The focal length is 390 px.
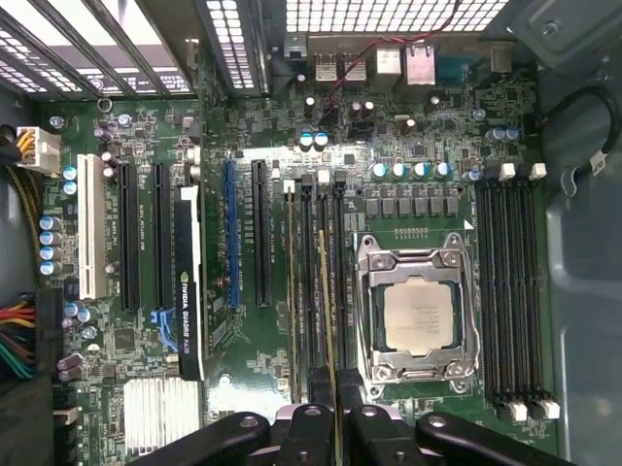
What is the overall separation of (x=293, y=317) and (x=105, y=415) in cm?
13.0

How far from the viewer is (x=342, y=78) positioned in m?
0.23

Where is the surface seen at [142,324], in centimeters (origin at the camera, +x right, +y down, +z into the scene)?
(-10.5, 5.4, 23.7)

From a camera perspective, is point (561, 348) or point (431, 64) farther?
point (561, 348)

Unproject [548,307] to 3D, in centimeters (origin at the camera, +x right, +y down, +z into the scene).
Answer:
(15.6, 4.5, 24.9)

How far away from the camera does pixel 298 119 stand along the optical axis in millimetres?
247

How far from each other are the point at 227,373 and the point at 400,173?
0.17 m

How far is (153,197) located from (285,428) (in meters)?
0.17

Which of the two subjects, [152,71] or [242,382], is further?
[242,382]

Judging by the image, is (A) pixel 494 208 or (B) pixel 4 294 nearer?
(B) pixel 4 294

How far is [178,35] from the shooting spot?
0.563 ft

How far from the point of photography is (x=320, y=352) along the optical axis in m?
0.24

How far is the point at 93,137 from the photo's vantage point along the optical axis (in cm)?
23.9

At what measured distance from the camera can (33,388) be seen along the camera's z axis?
0.20 meters

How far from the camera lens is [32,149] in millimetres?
213

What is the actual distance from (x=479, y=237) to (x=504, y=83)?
0.11 meters

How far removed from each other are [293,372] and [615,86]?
23.8cm

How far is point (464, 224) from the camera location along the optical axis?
24.9 centimetres

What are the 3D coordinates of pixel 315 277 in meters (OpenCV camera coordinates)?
(0.003, 0.025, 0.242)

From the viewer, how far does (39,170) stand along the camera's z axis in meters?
0.22
